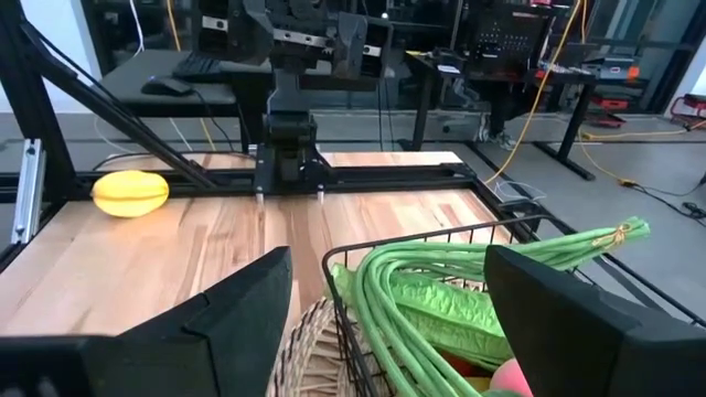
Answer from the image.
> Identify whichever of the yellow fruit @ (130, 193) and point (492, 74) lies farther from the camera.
point (492, 74)
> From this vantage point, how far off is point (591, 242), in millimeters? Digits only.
331
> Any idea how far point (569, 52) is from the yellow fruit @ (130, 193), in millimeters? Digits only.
2741
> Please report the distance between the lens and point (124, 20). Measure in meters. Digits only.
2.939
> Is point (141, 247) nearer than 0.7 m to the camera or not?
Yes
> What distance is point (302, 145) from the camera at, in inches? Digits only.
23.8
